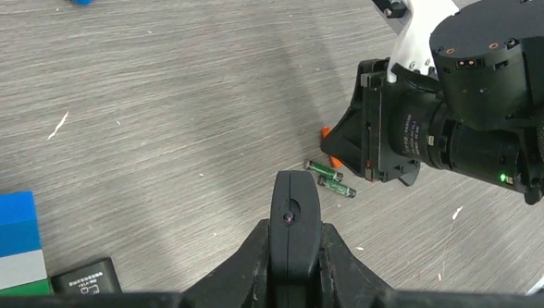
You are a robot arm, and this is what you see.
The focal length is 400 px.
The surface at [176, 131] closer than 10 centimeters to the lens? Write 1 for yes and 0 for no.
0
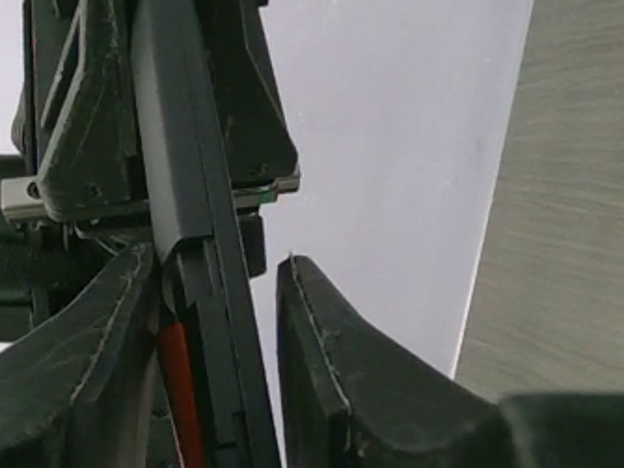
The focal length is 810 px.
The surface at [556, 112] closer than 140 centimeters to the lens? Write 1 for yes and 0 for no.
1
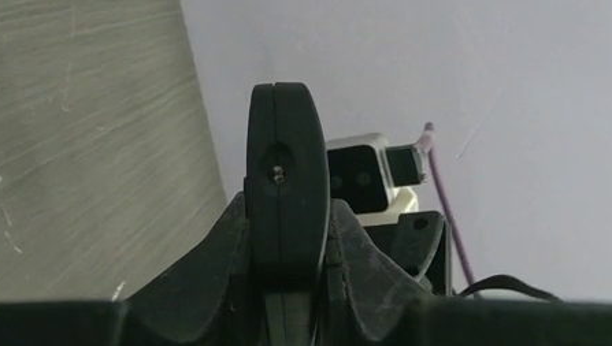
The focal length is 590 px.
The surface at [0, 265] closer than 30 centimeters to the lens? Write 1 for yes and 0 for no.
0
